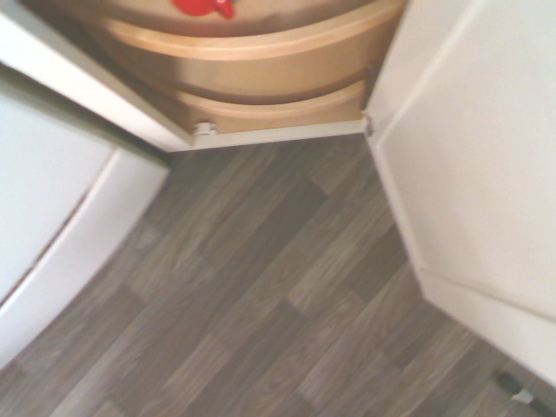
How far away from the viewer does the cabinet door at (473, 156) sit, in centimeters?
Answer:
I'd estimate 42.5 centimeters.
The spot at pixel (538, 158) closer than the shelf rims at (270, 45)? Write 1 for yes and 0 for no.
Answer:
1
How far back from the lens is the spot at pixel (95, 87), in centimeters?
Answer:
Looks like 56.9 centimeters.
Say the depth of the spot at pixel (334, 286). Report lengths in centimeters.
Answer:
Depth: 101.2 centimeters.
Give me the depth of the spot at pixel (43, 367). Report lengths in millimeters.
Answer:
That's 1058 millimeters.
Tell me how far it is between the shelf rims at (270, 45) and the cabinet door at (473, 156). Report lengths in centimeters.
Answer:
It's about 26.1 centimeters.
